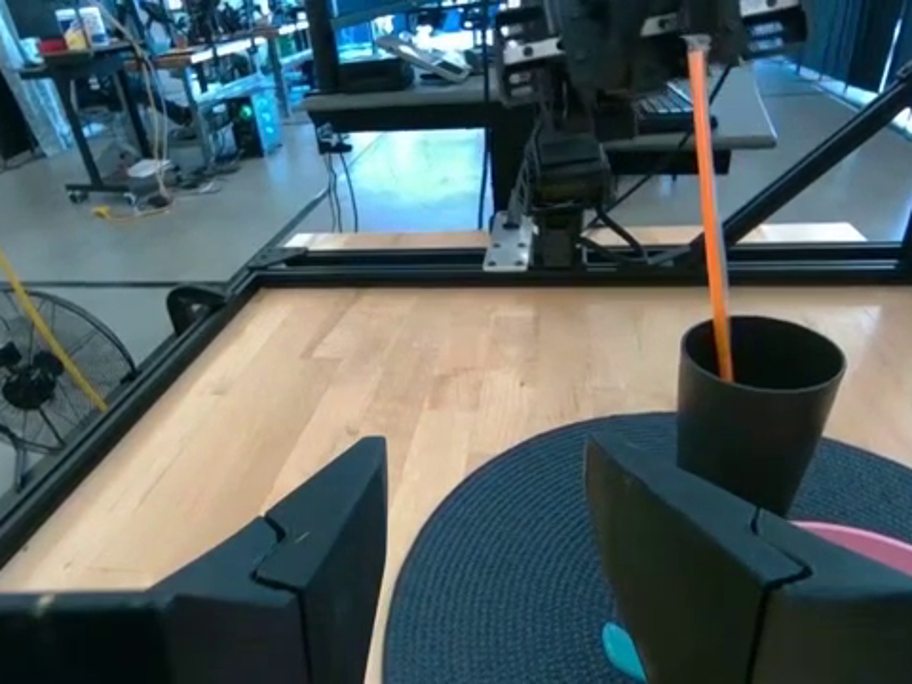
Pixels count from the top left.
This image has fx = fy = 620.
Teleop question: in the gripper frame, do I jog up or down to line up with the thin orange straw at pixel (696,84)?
For pointing at the thin orange straw at pixel (696,84), the required vertical shift in the gripper frame is up.
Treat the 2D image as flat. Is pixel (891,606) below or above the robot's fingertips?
Pixel (891,606) appears below the robot's fingertips in the 2D image.
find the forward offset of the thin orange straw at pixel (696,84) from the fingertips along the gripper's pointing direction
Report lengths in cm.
25.2cm from the fingertips.
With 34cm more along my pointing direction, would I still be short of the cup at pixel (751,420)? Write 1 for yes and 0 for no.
0
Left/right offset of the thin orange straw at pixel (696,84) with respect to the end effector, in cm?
13.1cm right to line up with the thin orange straw at pixel (696,84).
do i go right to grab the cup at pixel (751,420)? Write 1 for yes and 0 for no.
1
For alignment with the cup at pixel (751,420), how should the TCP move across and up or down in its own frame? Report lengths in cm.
To center the cup at pixel (751,420) on the tool axis, the gripper moves 14.8cm right and 7.9cm down.
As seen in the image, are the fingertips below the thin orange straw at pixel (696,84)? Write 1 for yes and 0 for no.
1.
